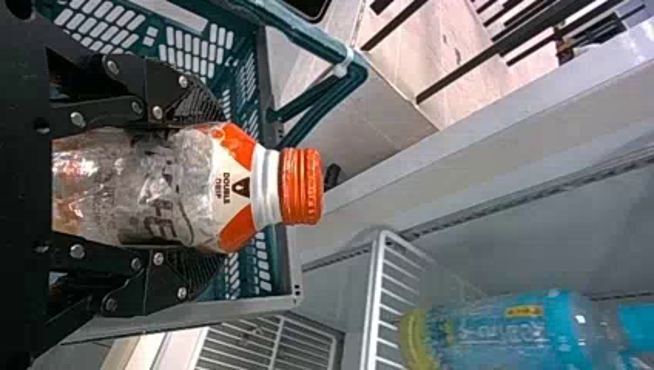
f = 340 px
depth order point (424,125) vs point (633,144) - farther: Point (424,125).
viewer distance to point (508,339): 26.8 cm.
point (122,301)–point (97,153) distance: 6.8 cm.
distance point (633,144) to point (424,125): 102.1 cm.
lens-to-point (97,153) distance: 14.5 cm.
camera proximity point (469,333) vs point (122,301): Point (122,301).
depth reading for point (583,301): 26.3 cm.
